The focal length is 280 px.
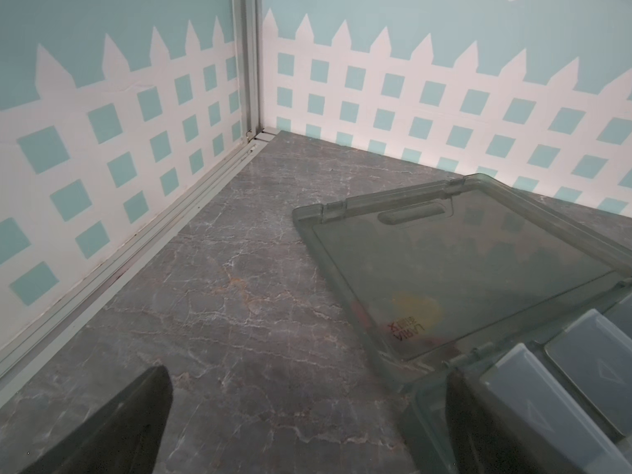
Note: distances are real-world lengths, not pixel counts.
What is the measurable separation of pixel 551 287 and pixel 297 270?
256 mm

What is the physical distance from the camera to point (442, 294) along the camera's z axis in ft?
0.886

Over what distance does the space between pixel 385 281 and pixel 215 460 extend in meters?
0.185

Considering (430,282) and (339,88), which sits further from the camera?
(339,88)

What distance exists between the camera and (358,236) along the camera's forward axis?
31.1 cm

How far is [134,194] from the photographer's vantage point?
325 millimetres

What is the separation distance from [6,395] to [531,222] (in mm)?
516

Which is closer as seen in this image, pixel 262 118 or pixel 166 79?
pixel 166 79

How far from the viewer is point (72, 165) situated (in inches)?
9.79

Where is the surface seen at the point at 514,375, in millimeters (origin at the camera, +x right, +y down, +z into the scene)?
(124, 81, 183)

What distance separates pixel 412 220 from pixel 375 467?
23.9cm

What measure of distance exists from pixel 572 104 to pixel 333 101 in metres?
0.332

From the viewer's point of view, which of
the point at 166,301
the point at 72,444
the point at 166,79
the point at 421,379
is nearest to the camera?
the point at 72,444

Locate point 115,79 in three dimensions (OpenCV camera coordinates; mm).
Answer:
(-202, -148, 264)

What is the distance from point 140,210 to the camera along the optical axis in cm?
34.2

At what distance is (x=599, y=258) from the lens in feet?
1.011

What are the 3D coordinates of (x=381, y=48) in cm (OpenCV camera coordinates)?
(9.7, -26.3, 40.8)

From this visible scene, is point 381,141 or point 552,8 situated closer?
point 552,8

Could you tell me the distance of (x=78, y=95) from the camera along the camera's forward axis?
237mm

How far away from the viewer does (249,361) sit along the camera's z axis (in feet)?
0.683

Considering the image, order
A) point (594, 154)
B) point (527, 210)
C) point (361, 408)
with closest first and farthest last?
1. point (361, 408)
2. point (527, 210)
3. point (594, 154)

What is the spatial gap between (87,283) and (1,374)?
98mm

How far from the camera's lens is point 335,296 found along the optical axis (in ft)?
0.827
